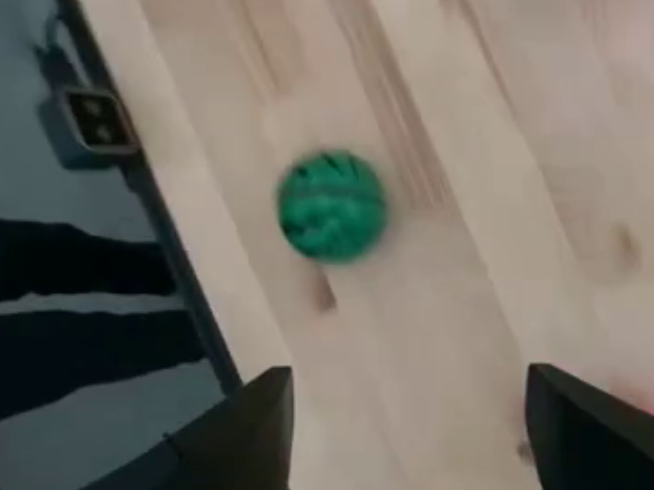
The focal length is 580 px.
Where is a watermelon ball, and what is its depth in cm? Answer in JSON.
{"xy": [332, 197], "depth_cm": 29.6}
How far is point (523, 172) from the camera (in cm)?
31.2
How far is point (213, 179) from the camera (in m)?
0.384
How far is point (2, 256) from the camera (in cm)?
88.7
